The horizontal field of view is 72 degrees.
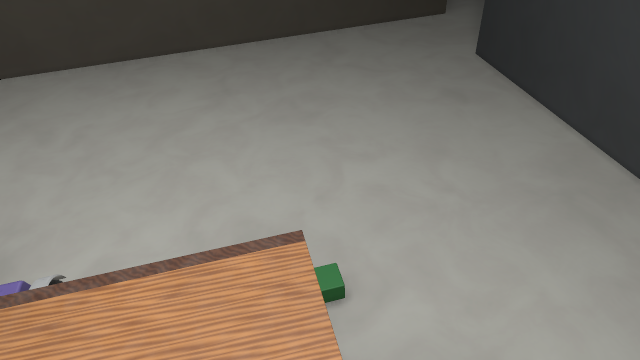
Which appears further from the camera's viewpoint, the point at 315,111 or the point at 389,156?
the point at 315,111

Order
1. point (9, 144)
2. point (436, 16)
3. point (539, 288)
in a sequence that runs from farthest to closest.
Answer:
point (436, 16)
point (9, 144)
point (539, 288)

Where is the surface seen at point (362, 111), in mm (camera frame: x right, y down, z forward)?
(319, -514, 3315)

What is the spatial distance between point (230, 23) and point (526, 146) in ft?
9.611

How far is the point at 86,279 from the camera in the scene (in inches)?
49.01

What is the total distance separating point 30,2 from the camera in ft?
12.352

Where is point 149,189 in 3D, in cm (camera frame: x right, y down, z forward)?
(-105.7, 5.9, 273.6)

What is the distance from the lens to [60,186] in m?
2.805

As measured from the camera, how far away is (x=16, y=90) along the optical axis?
12.757 ft

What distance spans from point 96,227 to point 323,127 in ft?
5.227

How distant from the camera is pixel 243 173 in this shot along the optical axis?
2.811m

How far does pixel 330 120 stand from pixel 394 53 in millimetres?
1262

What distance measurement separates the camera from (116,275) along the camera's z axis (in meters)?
1.250

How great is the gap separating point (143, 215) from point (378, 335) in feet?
4.944

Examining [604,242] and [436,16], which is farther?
[436,16]

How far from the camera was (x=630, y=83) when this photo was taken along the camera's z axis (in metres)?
2.507

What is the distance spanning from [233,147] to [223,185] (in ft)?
1.324

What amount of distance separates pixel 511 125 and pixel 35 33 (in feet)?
13.303

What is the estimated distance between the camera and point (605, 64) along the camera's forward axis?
8.680 feet

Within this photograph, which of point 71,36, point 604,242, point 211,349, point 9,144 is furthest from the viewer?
point 71,36

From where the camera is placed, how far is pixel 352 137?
305.8cm

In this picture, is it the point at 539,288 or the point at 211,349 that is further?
the point at 539,288

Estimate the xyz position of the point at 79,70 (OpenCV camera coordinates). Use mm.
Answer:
(-2257, -1027, 4143)
